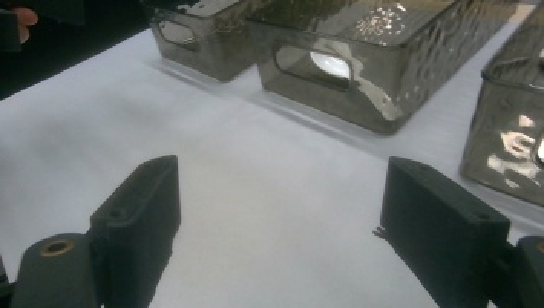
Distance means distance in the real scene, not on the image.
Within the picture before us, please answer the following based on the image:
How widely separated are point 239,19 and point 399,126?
20.0 centimetres

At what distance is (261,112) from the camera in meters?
0.326

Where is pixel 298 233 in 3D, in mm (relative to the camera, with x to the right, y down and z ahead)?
(17, 52, 219)

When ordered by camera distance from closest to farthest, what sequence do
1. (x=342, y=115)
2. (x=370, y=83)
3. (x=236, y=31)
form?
(x=370, y=83)
(x=342, y=115)
(x=236, y=31)

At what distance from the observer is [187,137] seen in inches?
12.49

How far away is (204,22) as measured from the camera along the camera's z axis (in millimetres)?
331

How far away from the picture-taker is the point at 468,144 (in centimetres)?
21.3

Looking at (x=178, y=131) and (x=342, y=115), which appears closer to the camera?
(x=342, y=115)

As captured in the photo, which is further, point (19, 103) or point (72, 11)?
point (19, 103)

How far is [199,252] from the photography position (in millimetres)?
220

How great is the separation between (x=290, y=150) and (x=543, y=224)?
0.166 metres

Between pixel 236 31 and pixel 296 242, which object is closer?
pixel 296 242

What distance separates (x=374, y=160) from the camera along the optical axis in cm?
25.5

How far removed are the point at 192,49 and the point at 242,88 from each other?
8.1 centimetres

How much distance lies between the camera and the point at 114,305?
2.42 inches

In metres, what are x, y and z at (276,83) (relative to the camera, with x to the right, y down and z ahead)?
(0.004, -0.069, 0.329)

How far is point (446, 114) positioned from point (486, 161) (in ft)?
0.267

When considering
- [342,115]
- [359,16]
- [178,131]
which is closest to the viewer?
[342,115]

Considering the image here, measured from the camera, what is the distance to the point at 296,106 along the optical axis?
0.322 meters

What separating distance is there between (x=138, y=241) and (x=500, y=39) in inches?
15.96

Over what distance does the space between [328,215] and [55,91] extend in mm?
424

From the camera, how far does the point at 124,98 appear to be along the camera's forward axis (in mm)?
396

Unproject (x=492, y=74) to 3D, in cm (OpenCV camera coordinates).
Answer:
(12.4, -4.5, 19.5)
